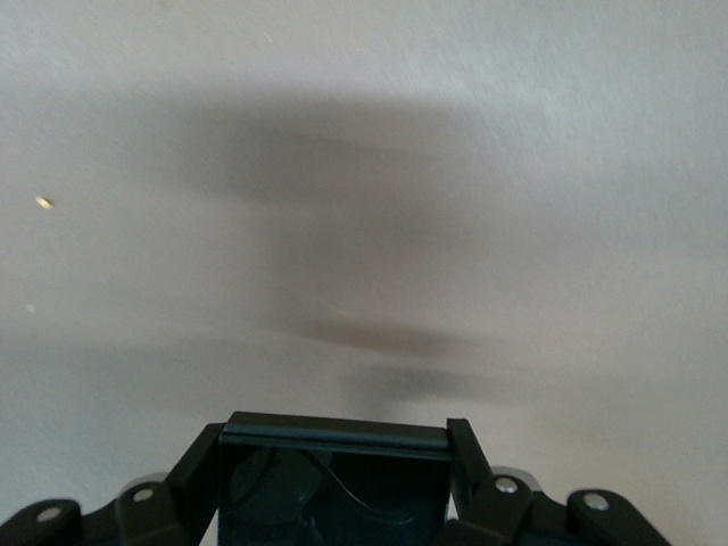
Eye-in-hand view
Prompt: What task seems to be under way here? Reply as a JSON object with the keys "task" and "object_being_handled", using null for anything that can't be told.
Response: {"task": null, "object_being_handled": null}

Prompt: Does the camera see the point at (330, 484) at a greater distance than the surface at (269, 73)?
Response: No

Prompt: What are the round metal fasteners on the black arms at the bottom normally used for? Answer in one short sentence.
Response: They hold parts together.

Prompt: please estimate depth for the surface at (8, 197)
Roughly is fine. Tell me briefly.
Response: About 180 mm from the camera.

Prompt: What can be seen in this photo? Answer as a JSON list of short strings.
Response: ["smooth grey surface", "small yellowish speck", "black gripper parts with metal fasteners", "dark glossy panel"]

